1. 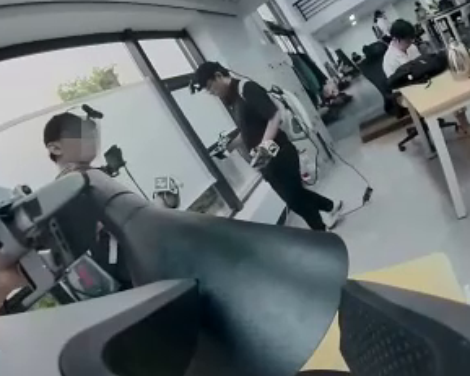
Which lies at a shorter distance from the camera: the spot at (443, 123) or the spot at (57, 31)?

spot at (57, 31)

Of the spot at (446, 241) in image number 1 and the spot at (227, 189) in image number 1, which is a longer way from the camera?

spot at (227, 189) in image number 1

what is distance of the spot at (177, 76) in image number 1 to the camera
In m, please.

2.53

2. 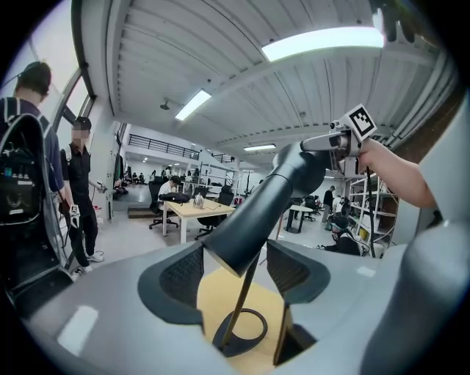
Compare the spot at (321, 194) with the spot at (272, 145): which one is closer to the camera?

spot at (272, 145)

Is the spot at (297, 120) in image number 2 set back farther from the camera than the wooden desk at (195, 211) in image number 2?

yes

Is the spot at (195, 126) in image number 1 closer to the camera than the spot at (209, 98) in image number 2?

no

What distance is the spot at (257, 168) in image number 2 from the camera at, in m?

5.17

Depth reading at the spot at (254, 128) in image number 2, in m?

2.98

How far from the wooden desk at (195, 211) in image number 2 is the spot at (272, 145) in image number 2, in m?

2.91

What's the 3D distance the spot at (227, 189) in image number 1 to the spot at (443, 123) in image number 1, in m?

2.49

